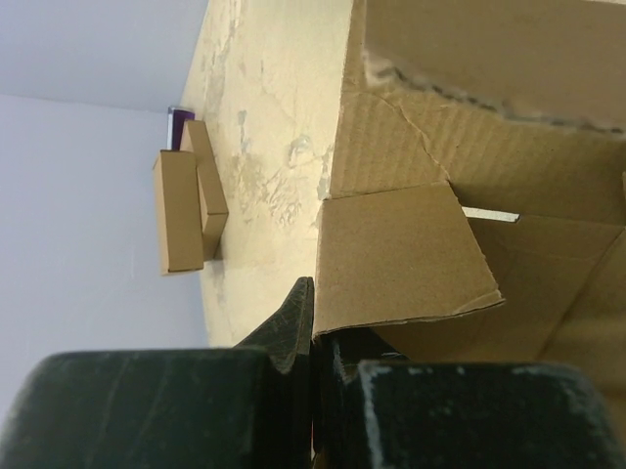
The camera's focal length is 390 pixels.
From the lens, the spot at <49, 246> is about 677 mm away.
Measured from the camera, the paper box at <411, 255> is 98 mm away.
A string stretched from the paper box at <411, 255> to the spot at <353, 308> would measure 21 mm.
Relative to the camera, the spot at <353, 308> sits at a depth of 89 mm.
From where the picture was taken, the spot at <318, 178> is about 333 mm away.
The spot at <247, 86> sits 468 mm from the camera.
